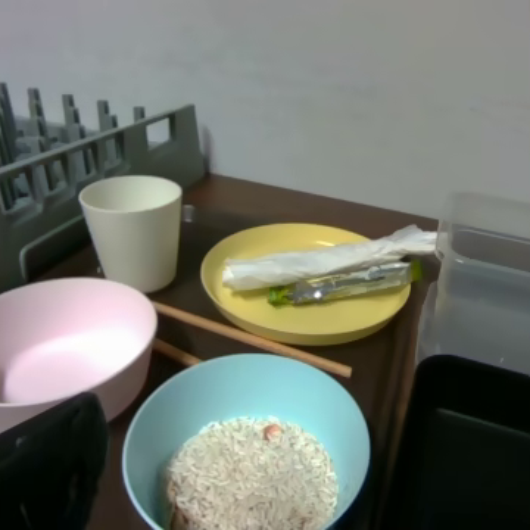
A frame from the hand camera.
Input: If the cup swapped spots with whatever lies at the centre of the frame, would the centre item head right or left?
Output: Left.
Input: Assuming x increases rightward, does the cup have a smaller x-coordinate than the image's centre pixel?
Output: Yes.
